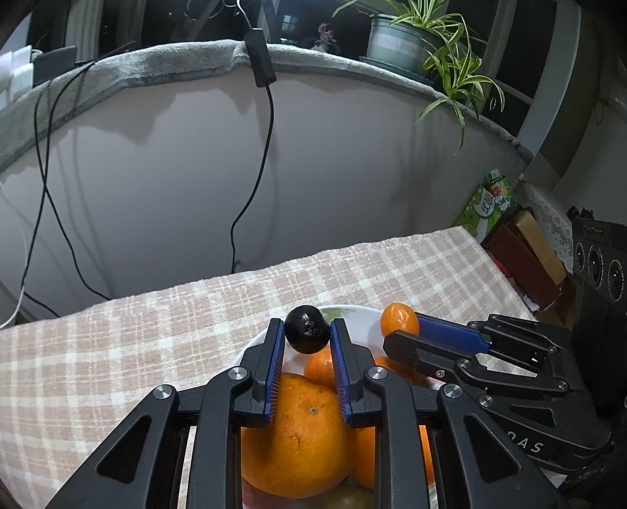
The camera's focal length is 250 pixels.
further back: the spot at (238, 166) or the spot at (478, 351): The spot at (238, 166)
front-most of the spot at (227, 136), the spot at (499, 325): The spot at (499, 325)
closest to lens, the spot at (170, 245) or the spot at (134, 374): The spot at (134, 374)
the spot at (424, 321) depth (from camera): 14.8cm
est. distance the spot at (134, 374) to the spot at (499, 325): 26.9cm
